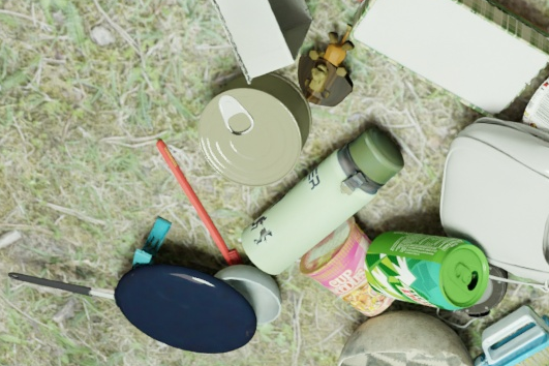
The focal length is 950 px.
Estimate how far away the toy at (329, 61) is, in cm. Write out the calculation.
Edges: (330, 31), (329, 106)
True span across the line of sight ≈ 8.9 cm
Span in pixels = √((330 - 329)² + (106 - 31)²) = 75 px
Distance from the camera = focal length · true span / span in pixels = 950 · 8.9 / 75 = 112.7 cm
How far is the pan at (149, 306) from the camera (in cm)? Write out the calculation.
Edges: (9, 275), (256, 327)
True span across the line of sight ≈ 34.8 cm
Span in pixels = √((256 - 9)² + (327 - 275)²) = 252 px
Distance from the camera = focal length · true span / span in pixels = 950 · 34.8 / 252 = 131.2 cm
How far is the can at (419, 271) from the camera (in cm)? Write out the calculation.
Edges: (365, 261), (489, 279)
True span across the line of sight ≈ 14.9 cm
Span in pixels = √((489 - 365)² + (279 - 261)²) = 125 px
Distance from the camera = focal length · true span / span in pixels = 950 · 14.9 / 125 = 113.2 cm
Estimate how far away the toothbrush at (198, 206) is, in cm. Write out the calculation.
Edges: (156, 142), (236, 264)
True span across the line of sight ≈ 19.5 cm
Span in pixels = √((236 - 156)² + (264 - 142)²) = 146 px
Distance from the camera = focal length · true span / span in pixels = 950 · 19.5 / 146 = 126.9 cm
